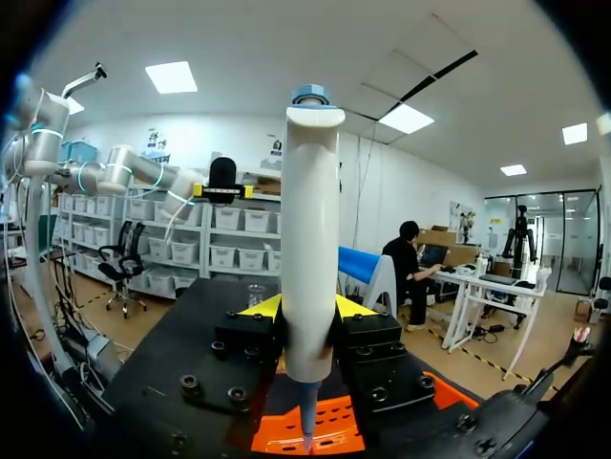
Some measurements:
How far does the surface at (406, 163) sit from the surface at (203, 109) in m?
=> 3.55 m.
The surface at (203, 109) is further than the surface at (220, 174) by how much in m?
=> 1.90 m.
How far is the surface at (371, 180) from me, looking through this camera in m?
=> 3.11 m.
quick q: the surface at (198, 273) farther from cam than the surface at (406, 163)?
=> No.
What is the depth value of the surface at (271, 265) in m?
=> 2.17 m.
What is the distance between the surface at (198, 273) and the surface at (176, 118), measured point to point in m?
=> 2.33 m.
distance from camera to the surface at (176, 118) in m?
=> 2.27 m.
